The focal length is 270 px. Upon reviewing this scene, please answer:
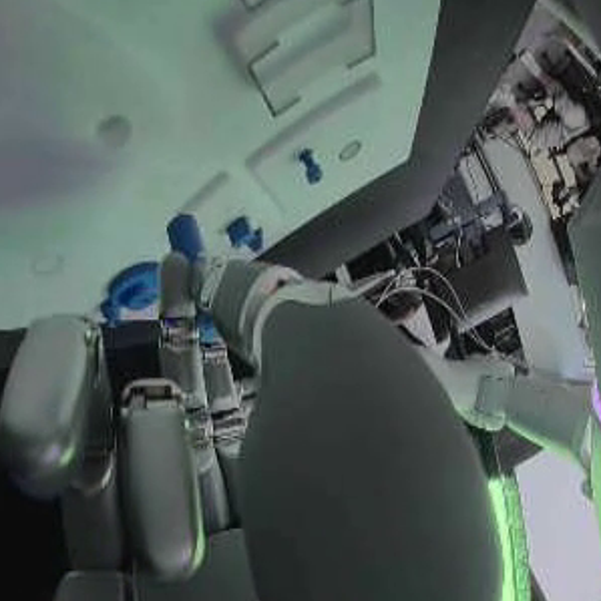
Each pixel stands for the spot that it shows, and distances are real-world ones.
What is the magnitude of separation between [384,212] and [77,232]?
17.39 inches

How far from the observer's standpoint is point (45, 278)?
15.0 centimetres

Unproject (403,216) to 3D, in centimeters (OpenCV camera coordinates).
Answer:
(20.9, -14.3, 53.7)

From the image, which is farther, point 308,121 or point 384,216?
point 384,216

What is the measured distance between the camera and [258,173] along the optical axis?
0.693 feet

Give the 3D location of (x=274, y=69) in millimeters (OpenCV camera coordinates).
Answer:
(-10, -92, 118)

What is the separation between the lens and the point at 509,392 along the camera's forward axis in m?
0.42

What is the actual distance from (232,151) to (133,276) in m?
0.13

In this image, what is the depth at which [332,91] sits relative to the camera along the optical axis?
169 mm

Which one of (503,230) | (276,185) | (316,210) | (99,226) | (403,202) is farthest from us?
(503,230)

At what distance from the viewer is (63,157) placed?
0.10 metres

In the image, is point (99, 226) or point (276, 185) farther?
point (276, 185)

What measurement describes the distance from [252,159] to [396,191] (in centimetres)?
28.4

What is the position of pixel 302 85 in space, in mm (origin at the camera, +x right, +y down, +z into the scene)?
(3, -95, 136)

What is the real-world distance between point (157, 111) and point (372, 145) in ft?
0.65

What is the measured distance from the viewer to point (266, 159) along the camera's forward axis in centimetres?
20.1

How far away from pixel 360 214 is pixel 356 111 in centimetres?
22.9

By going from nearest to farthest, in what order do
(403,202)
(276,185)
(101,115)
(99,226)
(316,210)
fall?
(101,115)
(99,226)
(276,185)
(316,210)
(403,202)

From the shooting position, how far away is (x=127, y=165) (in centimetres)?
13.2

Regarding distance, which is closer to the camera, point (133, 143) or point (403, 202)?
point (133, 143)

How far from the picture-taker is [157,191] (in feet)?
0.54

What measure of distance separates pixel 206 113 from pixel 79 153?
0.229ft

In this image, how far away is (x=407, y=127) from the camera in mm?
248
